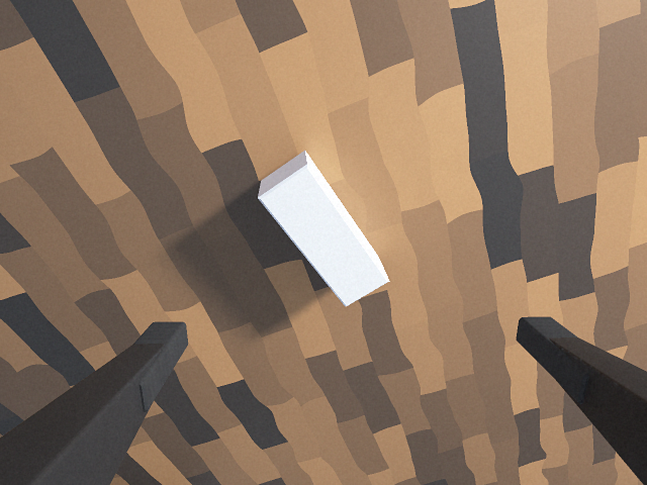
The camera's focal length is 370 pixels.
Give the two-axis move, ignoring depth, that centers the gripper on the block at pixel (321, 228). Roughly is fine. Reply in plain English.
The offset is 7 millimetres left and 6 millimetres up.
What's the vertical misalignment between the gripper heading and the point at (0, 107), seen in the wrist cam? Roughly is fine. Reply in plain English.
Moving 65 millimetres up aligns it.
what sideways move puts the gripper in line with the point at (126, 128)? Roughly is fine. Reply in plain English.
From here, 105 millimetres left.
In the wrist-mounted camera's picture, how far above or below the tool's aim does the point at (509, 78) appear? Roughly is fine. Reply in plain English.
A correction of 81 millimetres up.
State the up/down offset of the point at (126, 128) from the gripper's pointing line in the end effector's frame. Roughly is fine. Reply in plain English.
Nudge it 55 millimetres up.
Can you see if the point at (509, 78) is left of the fingertips?
No
